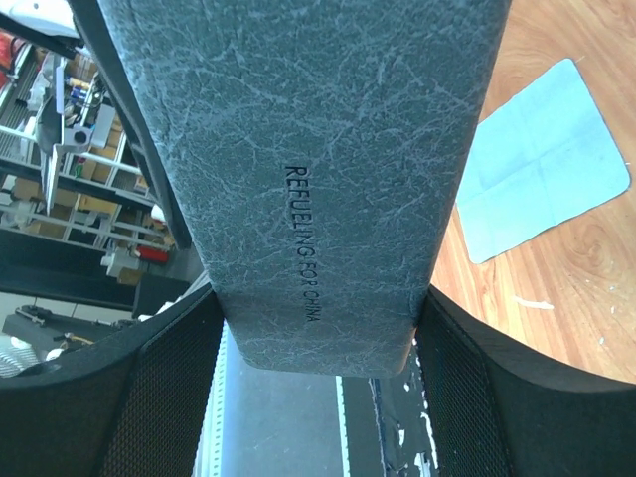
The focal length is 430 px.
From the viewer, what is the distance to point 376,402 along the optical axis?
0.424 m

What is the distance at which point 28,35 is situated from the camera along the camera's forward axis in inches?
16.26

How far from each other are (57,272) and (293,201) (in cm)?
500.7

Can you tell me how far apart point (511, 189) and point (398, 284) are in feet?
0.922

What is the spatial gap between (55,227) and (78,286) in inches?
26.06

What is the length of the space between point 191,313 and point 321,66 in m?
0.074

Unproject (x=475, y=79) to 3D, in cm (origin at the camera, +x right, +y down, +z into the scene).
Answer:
(2.7, -2.7, 7.0)

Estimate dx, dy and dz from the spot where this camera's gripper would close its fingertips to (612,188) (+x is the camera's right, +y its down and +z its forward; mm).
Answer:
(202, -53, 133)

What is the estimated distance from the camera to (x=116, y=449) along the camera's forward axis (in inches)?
3.08

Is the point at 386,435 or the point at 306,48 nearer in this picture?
the point at 306,48

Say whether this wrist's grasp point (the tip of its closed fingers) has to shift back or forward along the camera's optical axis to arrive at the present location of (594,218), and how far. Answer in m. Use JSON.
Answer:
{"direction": "forward", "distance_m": 0.140}

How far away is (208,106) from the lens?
0.081 m

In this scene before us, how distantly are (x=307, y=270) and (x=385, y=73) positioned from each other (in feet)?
0.198

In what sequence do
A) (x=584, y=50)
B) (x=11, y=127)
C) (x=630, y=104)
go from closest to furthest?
(x=630, y=104)
(x=584, y=50)
(x=11, y=127)

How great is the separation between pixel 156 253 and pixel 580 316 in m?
5.076

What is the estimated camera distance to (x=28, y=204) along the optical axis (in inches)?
170.66

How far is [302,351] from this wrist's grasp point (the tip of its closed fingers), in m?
0.024

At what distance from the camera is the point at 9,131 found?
410.3cm

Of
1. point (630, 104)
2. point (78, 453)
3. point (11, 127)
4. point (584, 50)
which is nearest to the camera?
point (78, 453)

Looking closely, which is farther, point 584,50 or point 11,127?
point 11,127

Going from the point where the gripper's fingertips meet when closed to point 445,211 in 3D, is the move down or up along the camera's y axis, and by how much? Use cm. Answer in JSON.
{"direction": "up", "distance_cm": 2.5}

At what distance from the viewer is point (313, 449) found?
0.491 m

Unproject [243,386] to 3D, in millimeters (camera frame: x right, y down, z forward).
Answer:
(-118, 237, 692)

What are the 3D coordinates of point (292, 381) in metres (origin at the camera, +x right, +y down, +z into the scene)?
(-0.033, 0.188, 0.568)

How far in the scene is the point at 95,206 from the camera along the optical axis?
443.7cm

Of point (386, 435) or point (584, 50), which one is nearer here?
point (584, 50)

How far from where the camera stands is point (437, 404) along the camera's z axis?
0.117 m
